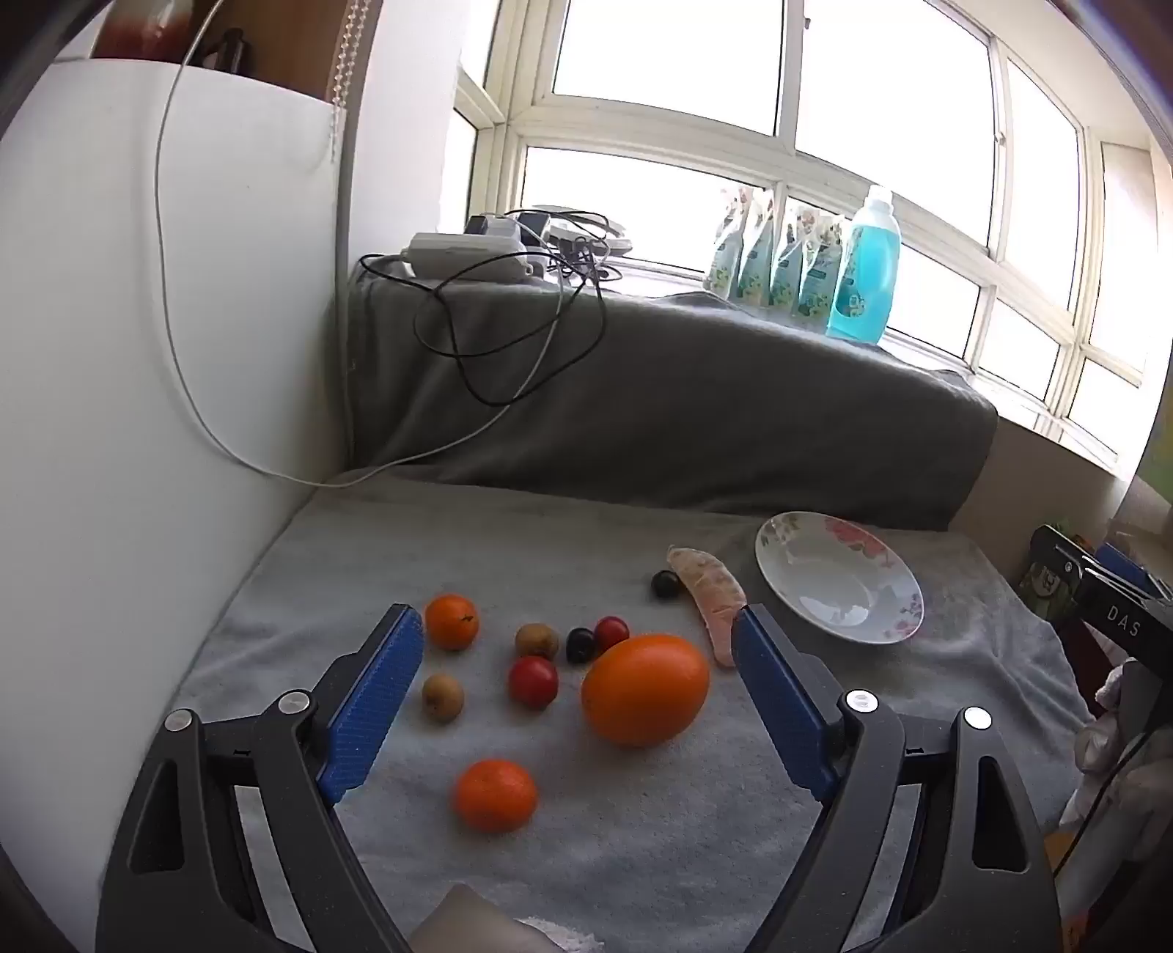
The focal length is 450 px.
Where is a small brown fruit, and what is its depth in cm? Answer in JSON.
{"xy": [538, 640], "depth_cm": 27.5}
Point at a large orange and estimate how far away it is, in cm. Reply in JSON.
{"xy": [646, 690], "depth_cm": 21.2}
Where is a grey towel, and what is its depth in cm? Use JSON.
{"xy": [660, 844], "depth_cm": 17.6}
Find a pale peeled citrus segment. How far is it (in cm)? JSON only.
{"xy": [712, 594], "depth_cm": 33.1}
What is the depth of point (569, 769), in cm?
21.6
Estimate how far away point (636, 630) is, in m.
0.315
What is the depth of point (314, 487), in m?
0.399
